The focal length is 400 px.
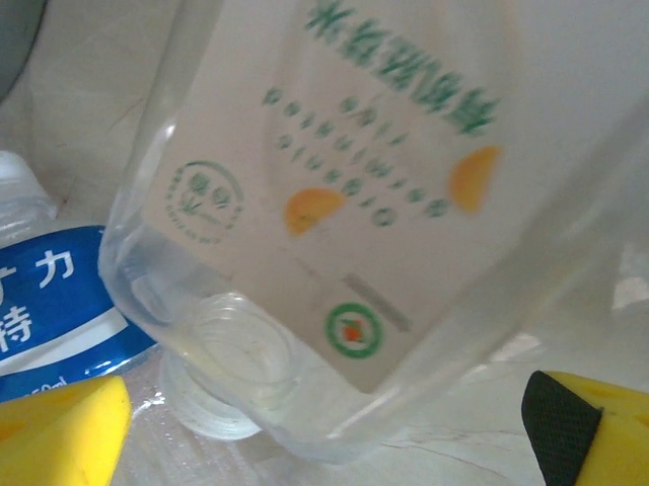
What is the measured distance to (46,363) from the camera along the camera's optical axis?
111 millimetres

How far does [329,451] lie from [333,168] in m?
0.123

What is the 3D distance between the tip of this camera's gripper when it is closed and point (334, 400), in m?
0.057

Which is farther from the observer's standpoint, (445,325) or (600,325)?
(600,325)

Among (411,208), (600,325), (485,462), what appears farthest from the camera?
(485,462)

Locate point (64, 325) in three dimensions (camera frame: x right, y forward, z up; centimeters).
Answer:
(-7.3, 11.3, -2.3)

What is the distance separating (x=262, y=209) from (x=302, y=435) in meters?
0.113

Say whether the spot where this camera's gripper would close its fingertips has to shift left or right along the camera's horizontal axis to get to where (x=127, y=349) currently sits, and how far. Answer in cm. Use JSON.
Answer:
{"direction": "left", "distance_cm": 6.0}

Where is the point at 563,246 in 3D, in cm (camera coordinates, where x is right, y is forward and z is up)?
(6.5, 10.5, -0.1)

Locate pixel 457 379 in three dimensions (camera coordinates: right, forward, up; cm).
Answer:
(4.4, 12.5, -4.3)

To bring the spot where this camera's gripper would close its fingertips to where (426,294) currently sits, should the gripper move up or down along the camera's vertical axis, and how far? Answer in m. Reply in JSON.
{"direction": "up", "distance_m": 0.026}

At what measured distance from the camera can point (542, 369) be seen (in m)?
0.115

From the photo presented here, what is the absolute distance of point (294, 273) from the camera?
0.251ft

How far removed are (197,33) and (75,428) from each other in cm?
11.5

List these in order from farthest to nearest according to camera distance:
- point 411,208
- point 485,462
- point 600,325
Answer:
point 485,462 > point 600,325 > point 411,208

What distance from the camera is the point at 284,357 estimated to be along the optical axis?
0.478 feet

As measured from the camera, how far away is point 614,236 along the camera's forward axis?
101mm

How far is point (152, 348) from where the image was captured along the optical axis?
132 mm

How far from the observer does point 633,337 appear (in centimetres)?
10.5

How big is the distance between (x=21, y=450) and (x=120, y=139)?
0.381ft

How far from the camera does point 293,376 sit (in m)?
0.147

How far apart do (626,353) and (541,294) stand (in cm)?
2.7

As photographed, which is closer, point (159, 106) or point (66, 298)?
point (66, 298)

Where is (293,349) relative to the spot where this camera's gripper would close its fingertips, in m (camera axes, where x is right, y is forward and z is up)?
(-0.011, 0.052, -0.003)

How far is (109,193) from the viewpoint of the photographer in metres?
0.158

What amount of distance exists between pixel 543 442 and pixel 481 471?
54 mm

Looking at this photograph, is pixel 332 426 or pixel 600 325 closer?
pixel 600 325
